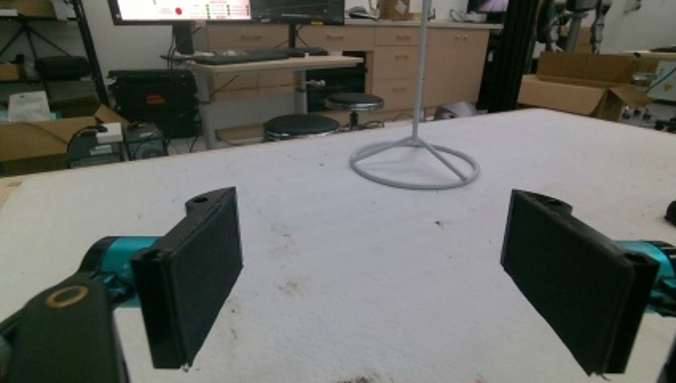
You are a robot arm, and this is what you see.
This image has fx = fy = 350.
the surface at (407, 356) vs the surface at (447, 58) nearer - The surface at (407, 356)
depth offset the surface at (77, 39) relative to the surface at (90, 219) - 2.20 metres
distance from camera to the surface at (61, 27) - 2.42 metres
the surface at (247, 243) depth from viewpoint - 0.25 metres
camera range to the surface at (131, 114) - 2.26 metres
